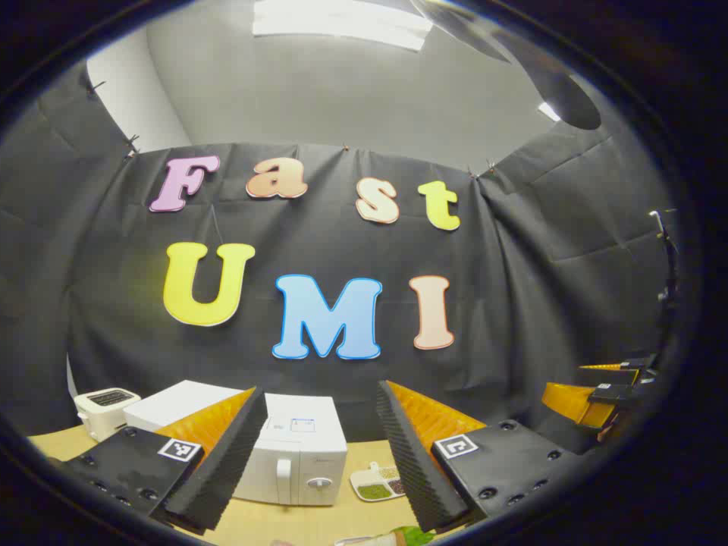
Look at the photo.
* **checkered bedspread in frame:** no
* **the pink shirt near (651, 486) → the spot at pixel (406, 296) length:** no pink shirt in this image
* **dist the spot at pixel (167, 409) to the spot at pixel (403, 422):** 0.538 m
